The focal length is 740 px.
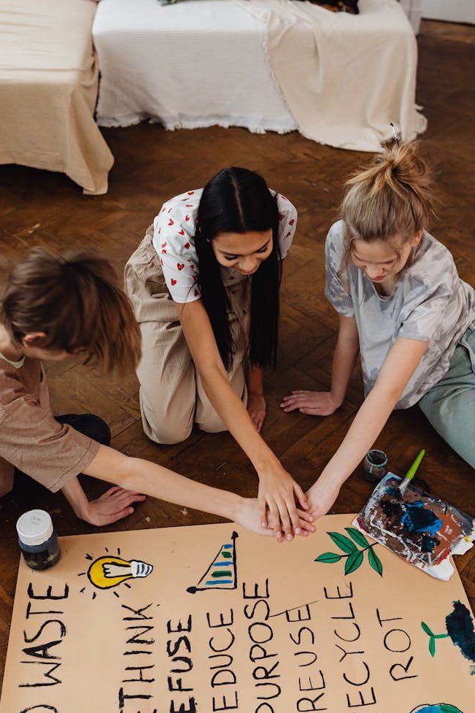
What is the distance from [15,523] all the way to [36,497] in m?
0.06

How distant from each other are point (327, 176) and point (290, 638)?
5.56 ft

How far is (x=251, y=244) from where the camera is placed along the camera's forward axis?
1.29m

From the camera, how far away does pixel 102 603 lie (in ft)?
4.35

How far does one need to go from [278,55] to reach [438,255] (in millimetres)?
1515

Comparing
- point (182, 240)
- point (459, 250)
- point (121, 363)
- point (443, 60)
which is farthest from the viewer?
point (443, 60)

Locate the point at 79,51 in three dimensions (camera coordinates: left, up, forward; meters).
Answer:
(0.52, 1.01, 2.44)

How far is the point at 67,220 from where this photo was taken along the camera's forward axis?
7.70 ft

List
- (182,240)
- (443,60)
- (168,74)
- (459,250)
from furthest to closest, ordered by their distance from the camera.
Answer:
(443,60) → (168,74) → (459,250) → (182,240)

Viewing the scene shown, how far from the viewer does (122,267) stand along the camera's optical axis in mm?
2146

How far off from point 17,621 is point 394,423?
895mm

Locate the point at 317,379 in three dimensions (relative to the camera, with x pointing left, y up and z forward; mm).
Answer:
(-195, -57, 1825)

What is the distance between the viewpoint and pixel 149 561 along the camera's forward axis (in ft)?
4.56

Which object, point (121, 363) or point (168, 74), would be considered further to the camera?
point (168, 74)

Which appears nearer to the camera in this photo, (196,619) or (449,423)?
(196,619)

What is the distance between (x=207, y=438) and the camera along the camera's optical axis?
1671mm

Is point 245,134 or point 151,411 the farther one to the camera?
point 245,134

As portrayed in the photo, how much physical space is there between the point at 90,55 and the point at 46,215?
0.61 metres

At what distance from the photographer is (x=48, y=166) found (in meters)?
2.43

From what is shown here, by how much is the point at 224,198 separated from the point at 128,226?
3.62 feet

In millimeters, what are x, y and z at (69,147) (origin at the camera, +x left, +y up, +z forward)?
(532, 662, 2351)

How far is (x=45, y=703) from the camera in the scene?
47.1 inches

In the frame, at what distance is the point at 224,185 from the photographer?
127 cm
